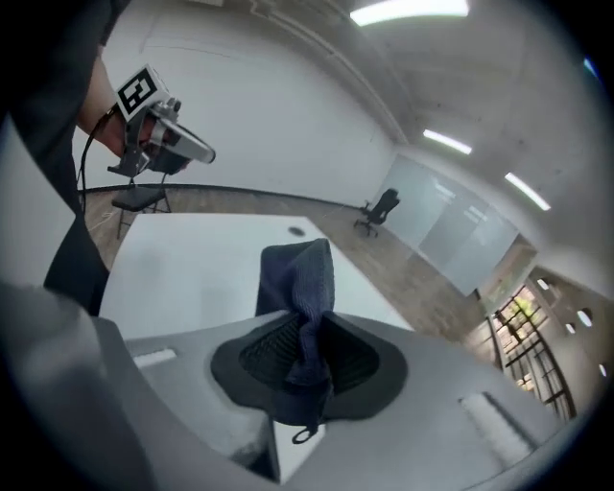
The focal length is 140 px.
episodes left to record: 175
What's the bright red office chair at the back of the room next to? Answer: The office chair at the back is black, not red, and it's next to a pale glossy panelled wall.
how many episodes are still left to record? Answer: There are 175 episodes left to record.
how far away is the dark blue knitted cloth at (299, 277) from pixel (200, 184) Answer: 8.9 feet
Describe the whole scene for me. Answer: A gripper with dark ribbed fingers is holding a piece of dark blue fabric over a white table. A person on the left is holding another device with a black-and-white marker on it. Behind them is a mostly empty room with a wooden floor, white walls, a couple of chairs and strip lights on the ceiling.
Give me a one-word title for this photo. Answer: Gripping
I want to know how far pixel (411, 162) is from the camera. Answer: 11.1 feet
